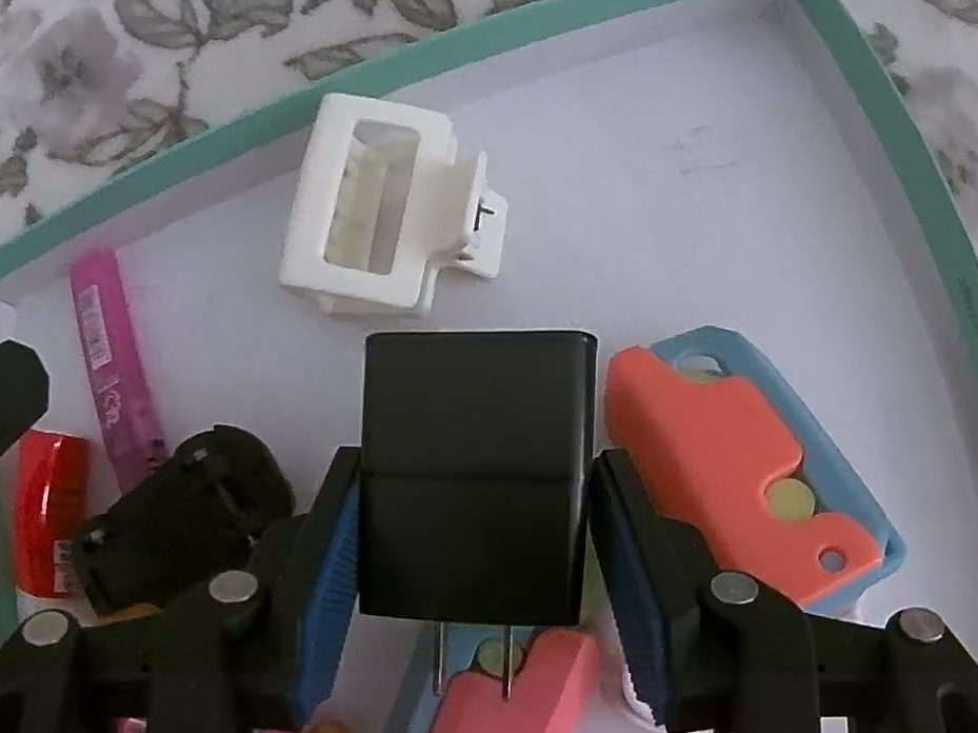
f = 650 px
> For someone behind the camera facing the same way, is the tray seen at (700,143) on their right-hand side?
yes
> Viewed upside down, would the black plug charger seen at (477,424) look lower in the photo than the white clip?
no
